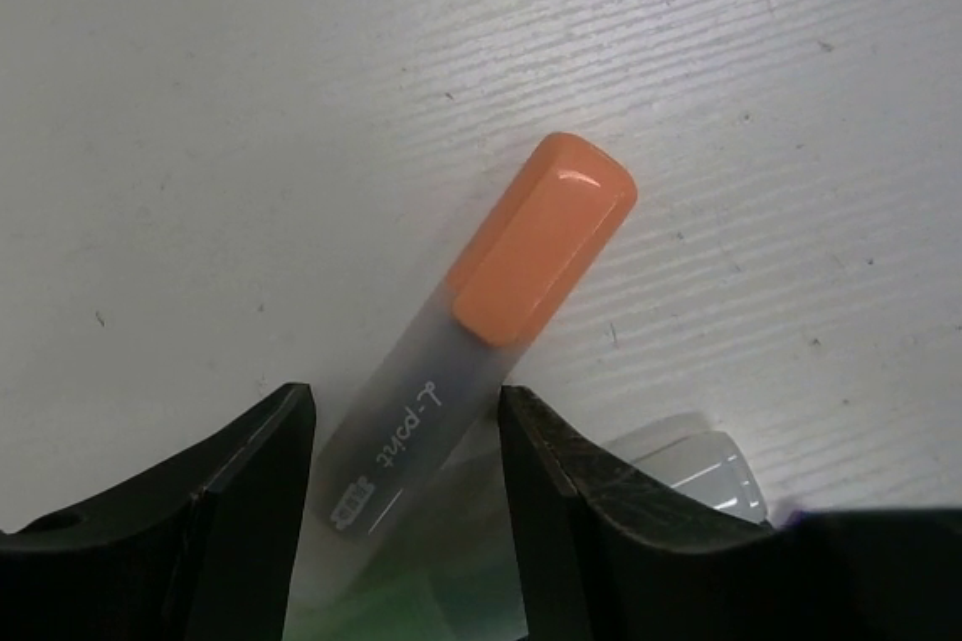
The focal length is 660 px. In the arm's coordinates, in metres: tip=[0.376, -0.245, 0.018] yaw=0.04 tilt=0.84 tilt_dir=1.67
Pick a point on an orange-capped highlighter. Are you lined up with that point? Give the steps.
Orange-capped highlighter: at (570, 194)
Where the gripper would land if lowered vertically: (404, 398)
Offset right in the picture: about 0.037 m
Offset up in the picture: about 0.044 m
Picture right, in the arm's axes = (cos(yaw), sin(yaw)) = (cos(0.04), sin(0.04)) = (0.999, 0.040)
Picture up, in the arm's axes = (-sin(yaw), cos(yaw)) = (-0.040, 0.999)
Move = offset right * picture right + offset up * picture up = 0.037 * (0.999, 0.040) + 0.044 * (-0.040, 0.999) = (0.035, 0.045) m
Goal = tip + move = (0.376, -0.245) + (0.035, 0.045) = (0.411, -0.200) m
Length of the move = sqrt(0.035^2 + 0.045^2) = 0.057 m
Lined up (within 0.02 m)? 0.057 >= 0.02, so no
